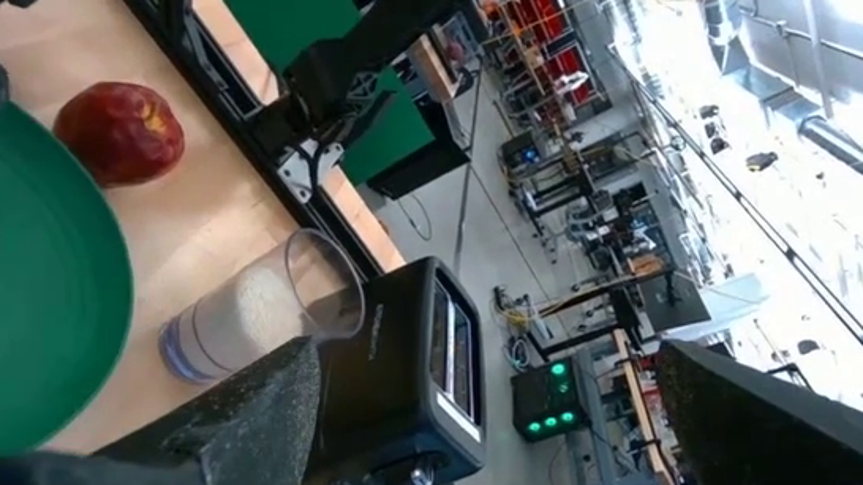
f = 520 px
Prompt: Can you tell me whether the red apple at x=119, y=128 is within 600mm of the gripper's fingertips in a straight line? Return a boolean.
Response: True

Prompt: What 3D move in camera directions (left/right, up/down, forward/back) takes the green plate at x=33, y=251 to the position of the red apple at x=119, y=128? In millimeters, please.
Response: 36mm right, 87mm up, 29mm forward

